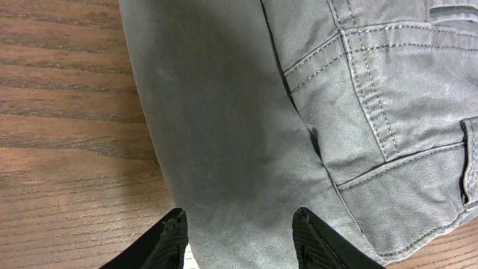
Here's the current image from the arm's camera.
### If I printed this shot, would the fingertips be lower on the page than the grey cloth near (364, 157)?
Yes.

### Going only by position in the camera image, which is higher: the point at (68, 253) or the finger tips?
The finger tips.

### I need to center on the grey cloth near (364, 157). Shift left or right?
Right.

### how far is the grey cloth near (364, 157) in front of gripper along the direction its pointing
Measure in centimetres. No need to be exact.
About 3 centimetres.

